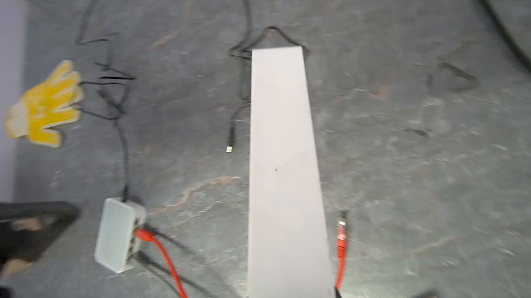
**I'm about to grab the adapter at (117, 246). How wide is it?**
3.0 inches.

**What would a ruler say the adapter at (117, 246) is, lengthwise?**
4.4 inches.

